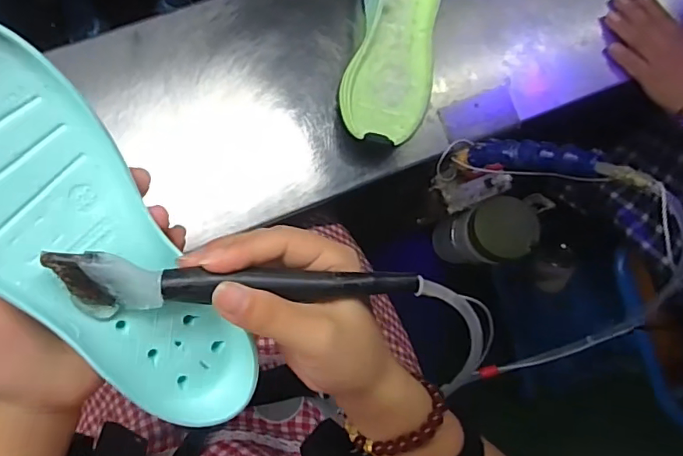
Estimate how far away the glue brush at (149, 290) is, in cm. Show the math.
Opposite edges: (64, 285), (420, 285)
Real span parallel to the image plane ≈ 17.0 cm
Span in pixels = 420 − 64 = 356 px
Focal length ≈ 510 px
Distance = focal length × real span ÷ span in pixels = 510 × 17.0 ÷ 356 = 24.4 cm
